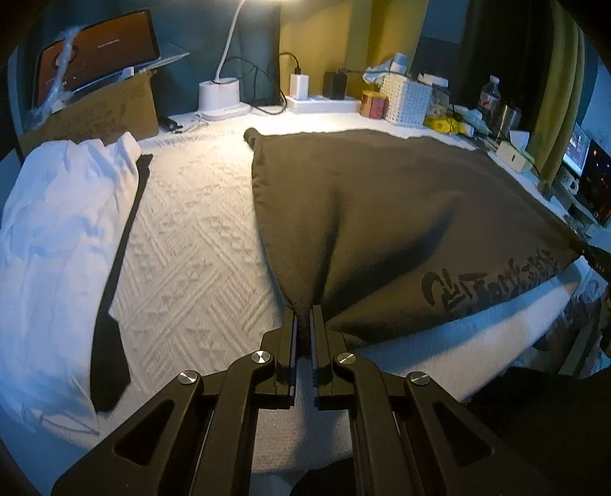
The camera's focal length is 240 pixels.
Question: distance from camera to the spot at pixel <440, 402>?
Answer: 5.1cm.

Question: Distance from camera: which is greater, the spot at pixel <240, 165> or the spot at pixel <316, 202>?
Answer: The spot at pixel <240, 165>.

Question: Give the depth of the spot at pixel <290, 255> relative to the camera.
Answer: 16.3cm.

